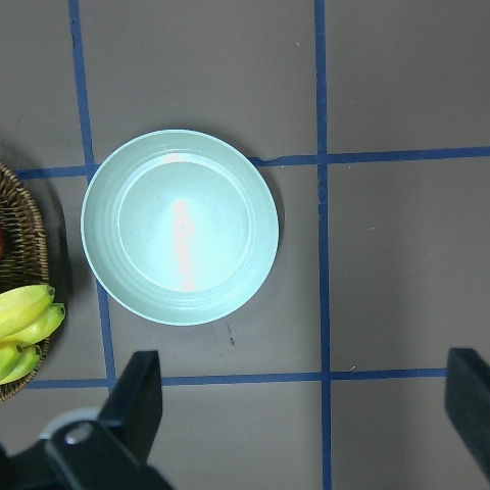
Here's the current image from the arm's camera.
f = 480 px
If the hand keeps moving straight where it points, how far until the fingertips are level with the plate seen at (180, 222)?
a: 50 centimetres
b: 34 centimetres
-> b
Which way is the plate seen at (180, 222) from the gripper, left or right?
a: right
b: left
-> b
